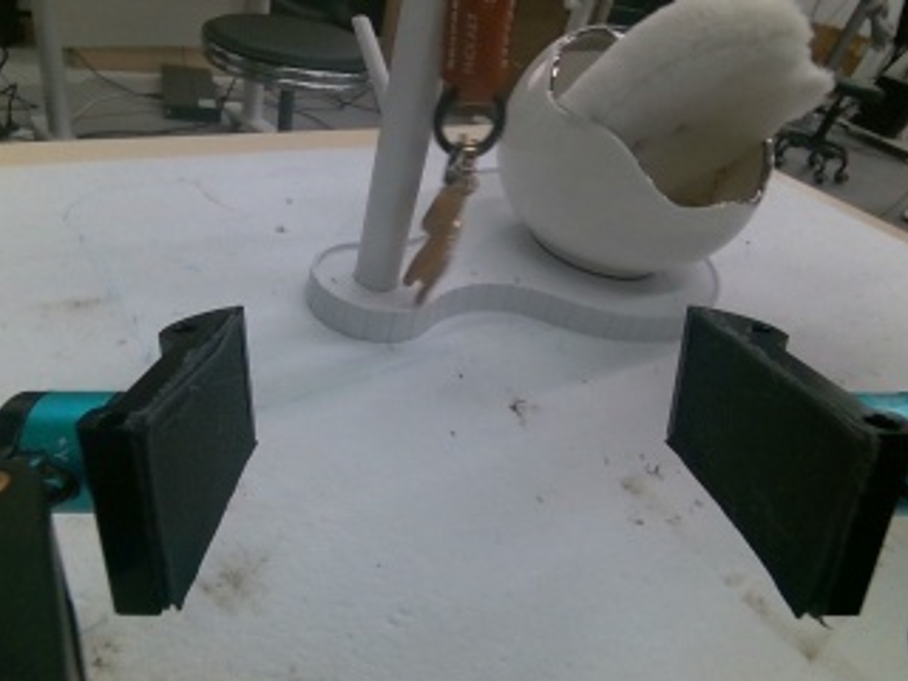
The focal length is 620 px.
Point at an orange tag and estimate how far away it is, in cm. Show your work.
Position in the image: (472, 41)
Edges: (445, 46), (507, 53)
Apparent span = sqrt((507 - 445)^2 + (53 - 46)^2) = 62 px
Real span ≈ 2.0 cm
Distance from the camera = focal length * real span / apparent span = 620 * 2.0 / 62 = 20.0 cm
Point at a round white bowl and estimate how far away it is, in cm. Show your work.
Position in the image: (591, 205)
Edges: (513, 94), (724, 242)
Apparent span = sqrt((724 - 513)^2 + (242 - 94)^2) = 258 px
Real span ≈ 12.2 cm
Distance from the camera = focal length * real span / apparent span = 620 * 12.2 / 258 = 29.3 cm
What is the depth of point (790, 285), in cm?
41.1
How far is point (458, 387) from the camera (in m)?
0.245
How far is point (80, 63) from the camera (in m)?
2.091
